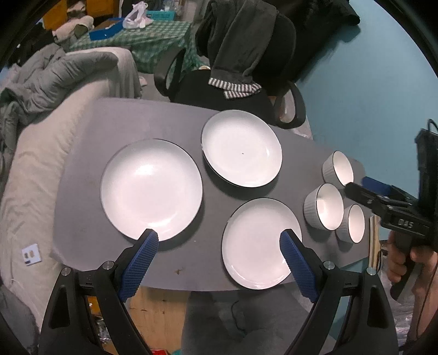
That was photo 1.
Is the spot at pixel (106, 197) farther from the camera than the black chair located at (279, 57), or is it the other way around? The black chair located at (279, 57)
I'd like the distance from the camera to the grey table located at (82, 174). 235 mm
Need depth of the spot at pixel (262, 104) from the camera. 685 mm
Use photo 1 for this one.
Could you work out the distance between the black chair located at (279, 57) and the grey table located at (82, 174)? 816 mm
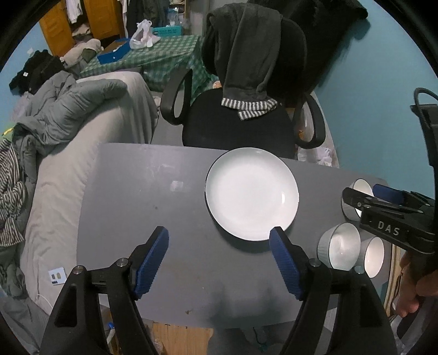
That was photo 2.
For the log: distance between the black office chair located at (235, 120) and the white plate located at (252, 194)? 442 mm
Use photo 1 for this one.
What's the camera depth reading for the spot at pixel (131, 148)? 268 mm
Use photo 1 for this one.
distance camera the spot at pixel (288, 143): 365 mm
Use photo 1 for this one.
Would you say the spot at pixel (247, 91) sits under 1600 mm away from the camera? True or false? True
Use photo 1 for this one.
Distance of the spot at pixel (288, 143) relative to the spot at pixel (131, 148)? 343 mm
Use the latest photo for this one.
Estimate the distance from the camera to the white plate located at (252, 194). 311 mm
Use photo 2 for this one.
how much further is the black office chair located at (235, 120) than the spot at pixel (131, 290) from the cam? 594 mm
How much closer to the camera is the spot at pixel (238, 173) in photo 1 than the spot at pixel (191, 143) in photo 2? 311 mm
